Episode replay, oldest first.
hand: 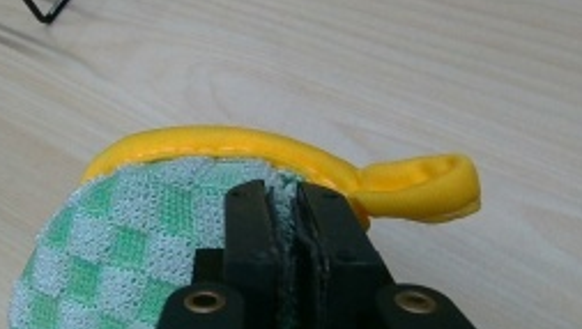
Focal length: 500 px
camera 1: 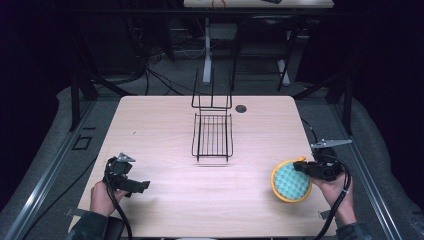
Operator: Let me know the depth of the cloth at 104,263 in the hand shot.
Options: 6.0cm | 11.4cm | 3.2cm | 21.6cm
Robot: 11.4cm
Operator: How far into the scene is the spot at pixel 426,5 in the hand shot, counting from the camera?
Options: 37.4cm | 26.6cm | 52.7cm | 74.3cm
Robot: 26.6cm
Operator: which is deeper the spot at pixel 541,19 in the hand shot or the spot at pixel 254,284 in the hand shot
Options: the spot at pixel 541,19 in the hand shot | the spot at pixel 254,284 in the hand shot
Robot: the spot at pixel 541,19 in the hand shot
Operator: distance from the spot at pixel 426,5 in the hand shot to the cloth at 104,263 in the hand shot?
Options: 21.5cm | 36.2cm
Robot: 21.5cm
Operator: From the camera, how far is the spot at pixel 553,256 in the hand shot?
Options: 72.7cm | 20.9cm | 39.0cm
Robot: 20.9cm
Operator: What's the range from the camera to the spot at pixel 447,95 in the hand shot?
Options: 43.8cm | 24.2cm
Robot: 24.2cm
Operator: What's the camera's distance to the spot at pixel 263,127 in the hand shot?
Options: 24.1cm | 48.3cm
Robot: 24.1cm
